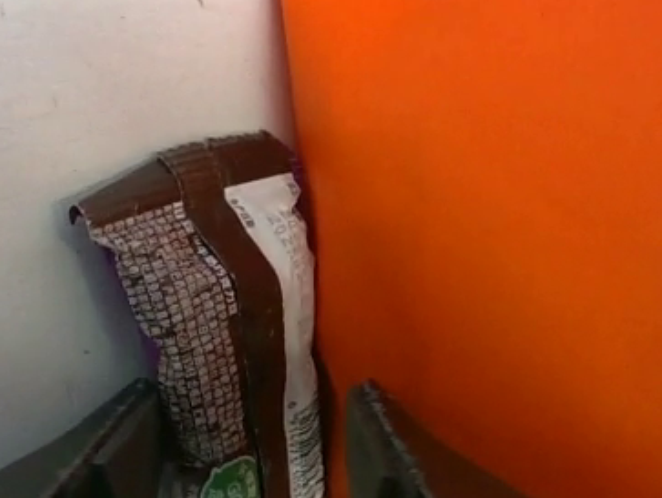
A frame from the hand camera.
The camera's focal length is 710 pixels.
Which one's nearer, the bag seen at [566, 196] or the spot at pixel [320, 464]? The bag seen at [566, 196]
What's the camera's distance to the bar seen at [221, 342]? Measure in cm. 13.1 centimeters
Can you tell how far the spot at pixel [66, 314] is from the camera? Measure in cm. 13.0 centimeters
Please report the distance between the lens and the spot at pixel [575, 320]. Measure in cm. 12.3 centimeters
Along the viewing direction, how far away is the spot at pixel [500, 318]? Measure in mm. 131 millimeters
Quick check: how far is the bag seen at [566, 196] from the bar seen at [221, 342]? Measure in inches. 2.6 inches
